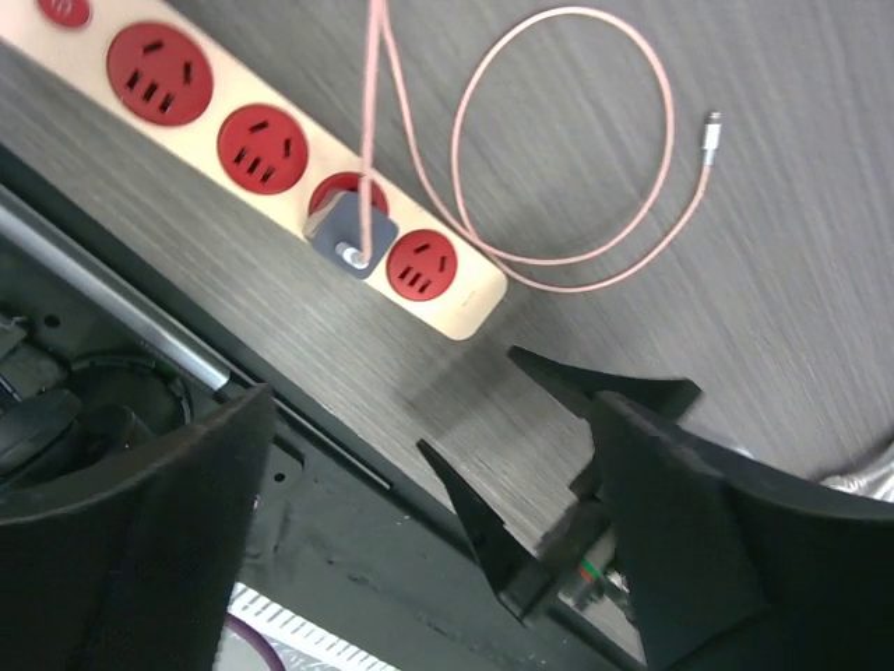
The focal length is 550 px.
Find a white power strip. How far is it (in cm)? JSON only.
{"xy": [50, 31], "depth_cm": 19.4}
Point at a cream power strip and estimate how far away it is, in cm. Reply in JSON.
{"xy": [132, 55], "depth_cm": 20.3}
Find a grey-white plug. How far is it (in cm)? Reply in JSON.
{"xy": [713, 126], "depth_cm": 32.4}
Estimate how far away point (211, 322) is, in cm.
28.7
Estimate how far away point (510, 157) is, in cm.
29.6
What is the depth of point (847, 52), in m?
0.335
